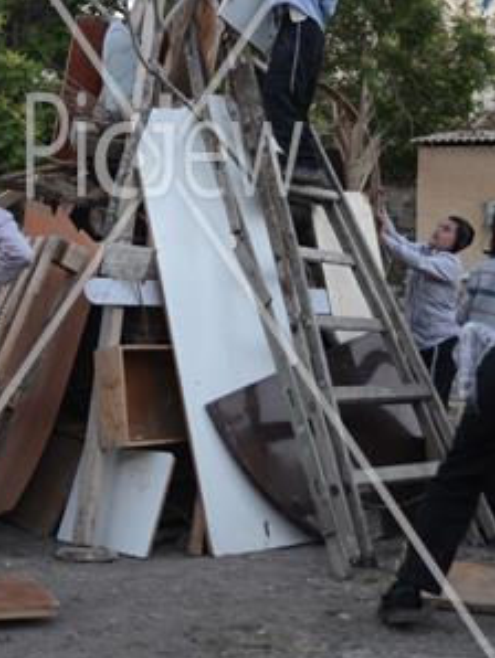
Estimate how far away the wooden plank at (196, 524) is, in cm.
515.8
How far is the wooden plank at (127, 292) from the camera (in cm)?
545.3
